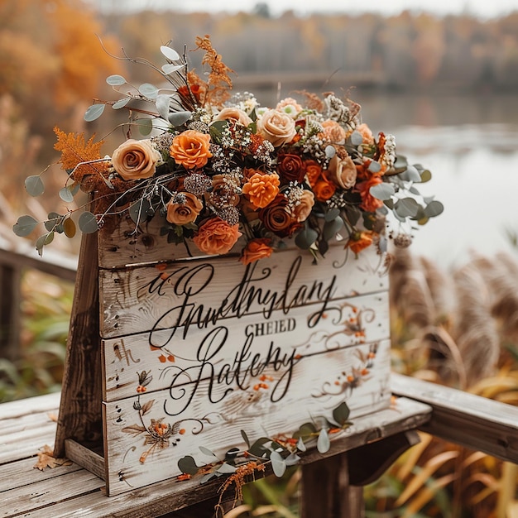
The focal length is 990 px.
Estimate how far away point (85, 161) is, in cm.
141.2
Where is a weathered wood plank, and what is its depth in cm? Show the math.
Position in the image: (195, 491)
Opposite edges: (26, 517), (430, 411)
Size in pixels = sqrt((430 - 26)**2 + (517 - 411)**2) = 418 px
True size ~ 62.9 cm
Depth = focal length * true size / size in pixels = 990 * 62.9 / 418 = 149.0 cm
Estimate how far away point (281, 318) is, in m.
1.631
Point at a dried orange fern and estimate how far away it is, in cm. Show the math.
Position in the image: (79, 154)
Opposite edges: (54, 131), (102, 172)
Size in pixels = sqrt((102 - 54)**2 + (172 - 131)**2) = 63 px
True size ~ 9.0 cm
Depth = focal length * true size / size in pixels = 990 * 9.0 / 63 = 141.4 cm
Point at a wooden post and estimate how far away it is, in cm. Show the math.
Position in the image: (82, 359)
Opposite edges: (62, 455), (90, 235)
Size in pixels = sqrt((90 - 62)**2 + (455 - 235)**2) = 222 px
True size ~ 35.3 cm
Depth = focal length * true size / size in pixels = 990 * 35.3 / 222 = 157.4 cm
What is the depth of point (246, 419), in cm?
160.1
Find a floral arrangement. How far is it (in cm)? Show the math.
Position in the image: (238, 169)
Opposite edges: (26, 179), (440, 205)
Size in pixels = sqrt((440 - 26)**2 + (205 - 179)**2) = 415 px
True size ~ 63.1 cm
Depth = focal length * true size / size in pixels = 990 * 63.1 / 415 = 150.5 cm
